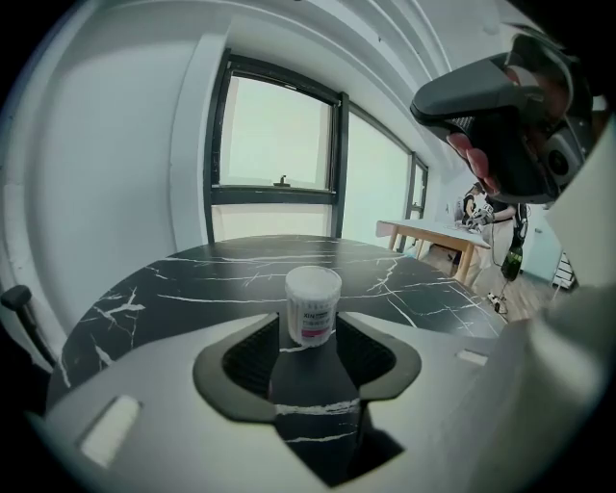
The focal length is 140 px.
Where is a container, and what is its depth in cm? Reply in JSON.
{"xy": [313, 306], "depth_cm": 12.0}
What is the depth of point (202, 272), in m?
0.278
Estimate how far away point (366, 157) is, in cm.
125.6
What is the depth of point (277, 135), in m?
0.795
